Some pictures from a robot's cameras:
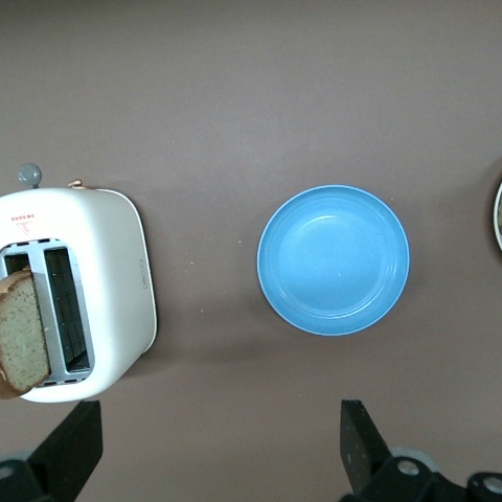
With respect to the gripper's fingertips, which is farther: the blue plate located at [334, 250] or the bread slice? blue plate
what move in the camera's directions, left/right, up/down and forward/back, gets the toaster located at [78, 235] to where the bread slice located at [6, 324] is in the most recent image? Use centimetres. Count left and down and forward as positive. (+4.7, +8.1, -4.3)
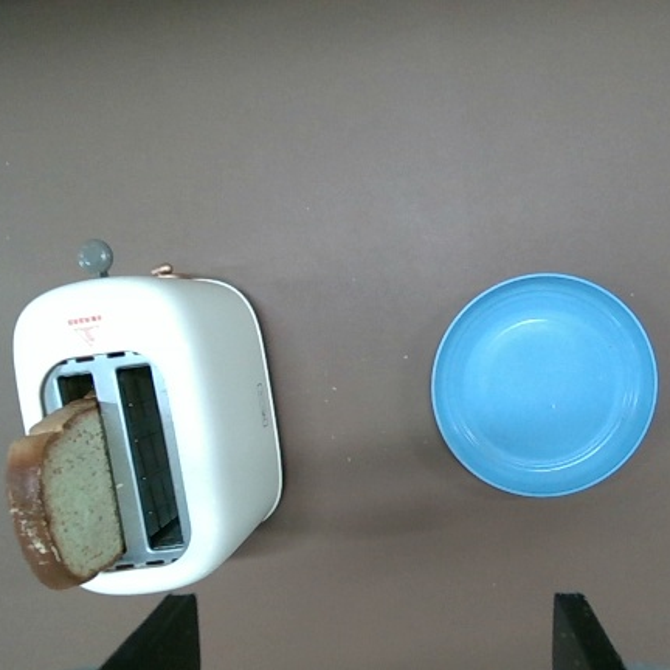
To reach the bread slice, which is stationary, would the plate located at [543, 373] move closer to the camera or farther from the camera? closer
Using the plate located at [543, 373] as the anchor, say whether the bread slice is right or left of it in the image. left
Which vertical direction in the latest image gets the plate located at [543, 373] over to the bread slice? down
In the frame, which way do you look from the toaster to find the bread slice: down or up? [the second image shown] down
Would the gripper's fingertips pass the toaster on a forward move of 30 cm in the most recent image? yes
